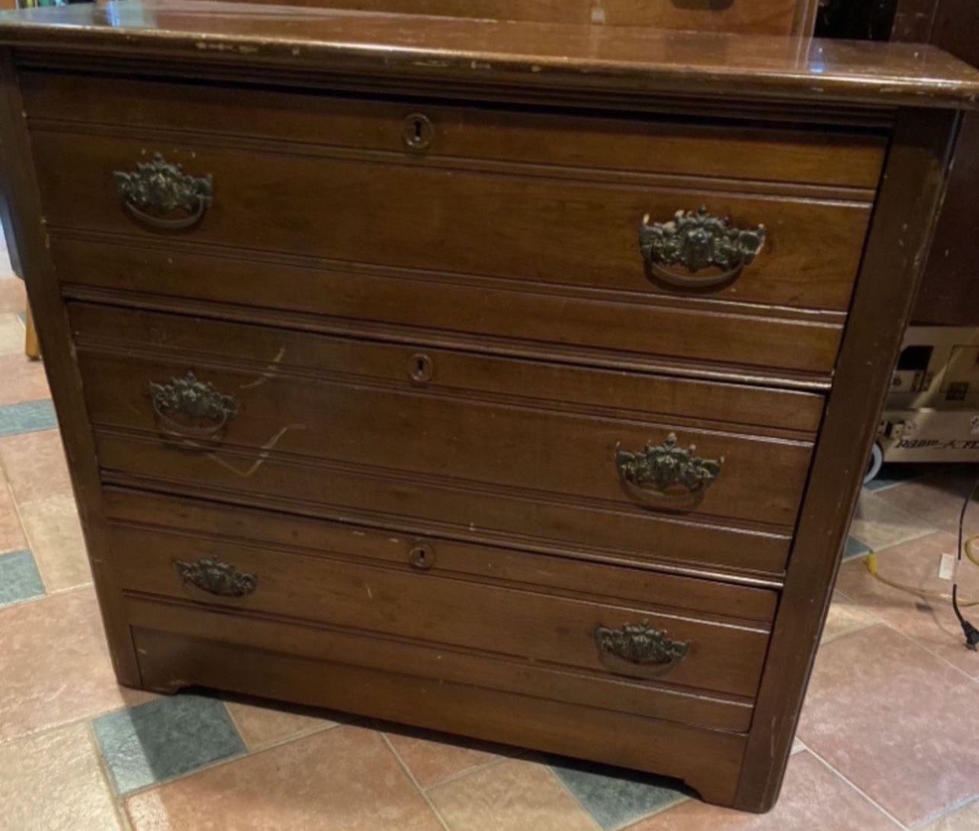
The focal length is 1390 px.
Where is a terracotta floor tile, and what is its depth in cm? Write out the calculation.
Pixel: (293, 791)
Endpoints: (126, 803), (409, 782)
Span in pixels = √((409 − 126)² + (803 − 782)²) = 284 px
True span ≈ 33.4 cm
Distance from the camera = focal length × true span / span in pixels = 1390 × 33.4 / 284 = 163.5 cm
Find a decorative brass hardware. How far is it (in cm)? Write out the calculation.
Pixel: (698, 247)
Endpoints: (640, 245), (761, 248)
Span in pixels = √((761 − 640)² + (248 − 245)²) = 121 px
True span ≈ 11.7 cm
Distance from the camera = focal length × true span / span in pixels = 1390 × 11.7 / 121 = 134.4 cm
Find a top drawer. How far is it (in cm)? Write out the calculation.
Pixel: (467, 188)
Endpoints: (38, 152), (866, 223)
Span in pixels = √((866 − 38)² + (223 − 152)²) = 831 px
True span ≈ 81.7 cm
Distance from the camera = focal length × true span / span in pixels = 1390 × 81.7 / 831 = 136.7 cm
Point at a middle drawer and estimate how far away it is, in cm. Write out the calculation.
Pixel: (434, 428)
Endpoints: (88, 386), (805, 469)
Span in pixels = √((805 − 88)² + (469 − 386)²) = 722 px
True span ≈ 77.1 cm
Distance from the camera = focal length × true span / span in pixels = 1390 × 77.1 / 722 = 148.4 cm
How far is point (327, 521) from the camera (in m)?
1.577
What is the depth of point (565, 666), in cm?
159.8
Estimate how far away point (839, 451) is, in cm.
140.4
